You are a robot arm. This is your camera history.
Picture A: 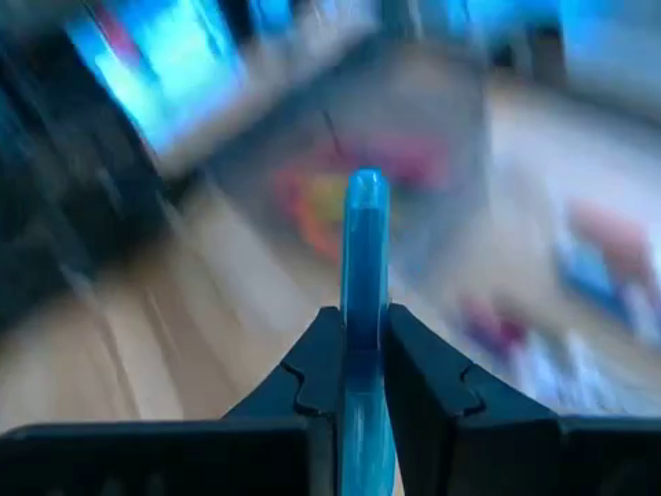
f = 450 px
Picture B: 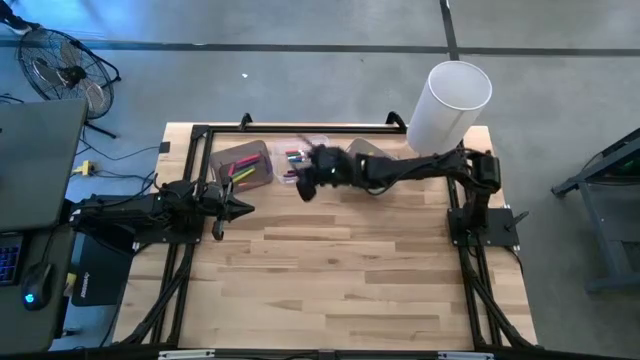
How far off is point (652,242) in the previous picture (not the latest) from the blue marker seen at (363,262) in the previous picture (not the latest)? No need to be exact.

228 mm

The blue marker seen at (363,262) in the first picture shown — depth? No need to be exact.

96 mm

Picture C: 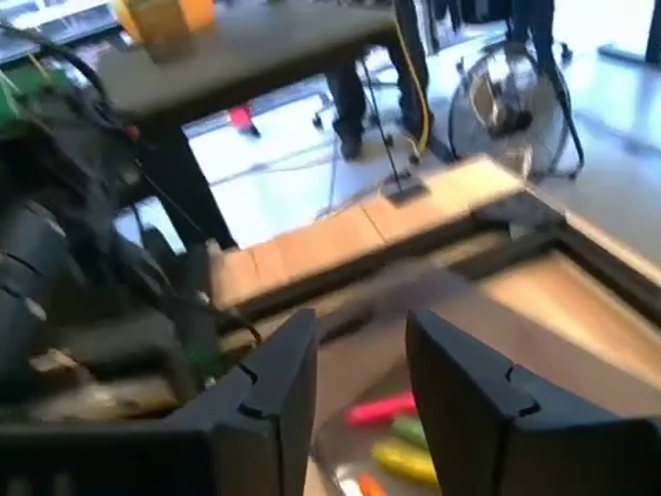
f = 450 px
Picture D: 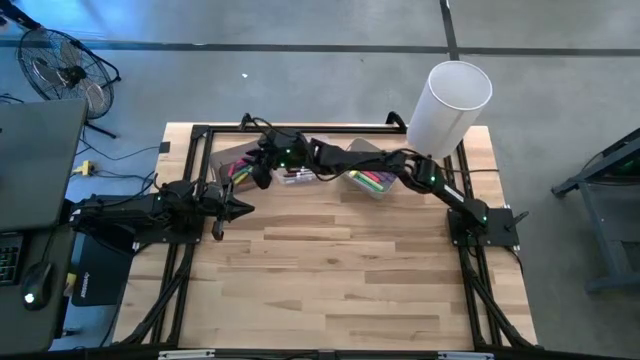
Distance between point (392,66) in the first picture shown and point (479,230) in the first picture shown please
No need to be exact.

202 mm

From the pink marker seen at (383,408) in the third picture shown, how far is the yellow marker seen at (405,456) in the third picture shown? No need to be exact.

34 mm

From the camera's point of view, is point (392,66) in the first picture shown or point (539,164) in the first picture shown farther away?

Point (392,66) in the first picture shown

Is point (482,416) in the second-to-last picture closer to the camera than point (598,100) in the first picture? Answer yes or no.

Yes

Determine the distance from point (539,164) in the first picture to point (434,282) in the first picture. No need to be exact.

110 mm

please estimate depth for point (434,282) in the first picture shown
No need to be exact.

281 mm

